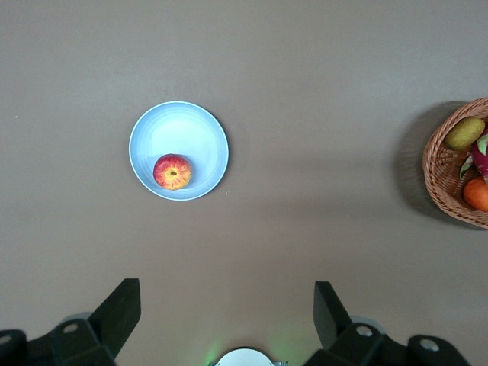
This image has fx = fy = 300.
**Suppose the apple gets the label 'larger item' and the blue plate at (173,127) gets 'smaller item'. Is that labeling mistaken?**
yes

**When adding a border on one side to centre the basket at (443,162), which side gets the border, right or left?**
right

